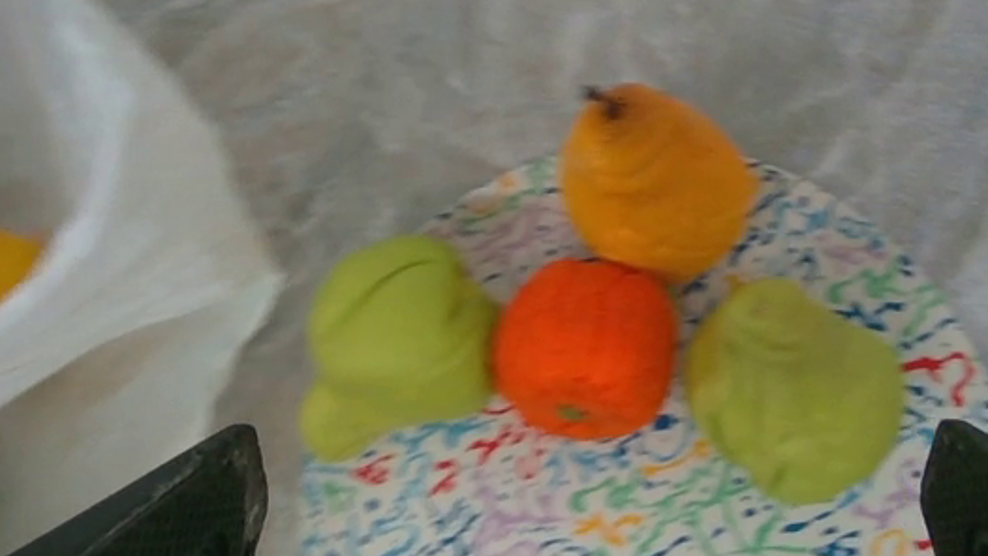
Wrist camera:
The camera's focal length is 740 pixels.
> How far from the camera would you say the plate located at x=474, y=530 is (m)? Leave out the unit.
0.270
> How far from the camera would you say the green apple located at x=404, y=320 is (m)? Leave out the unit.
0.234
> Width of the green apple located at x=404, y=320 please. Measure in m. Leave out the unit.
0.058
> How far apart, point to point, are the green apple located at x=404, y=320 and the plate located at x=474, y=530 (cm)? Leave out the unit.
9.3
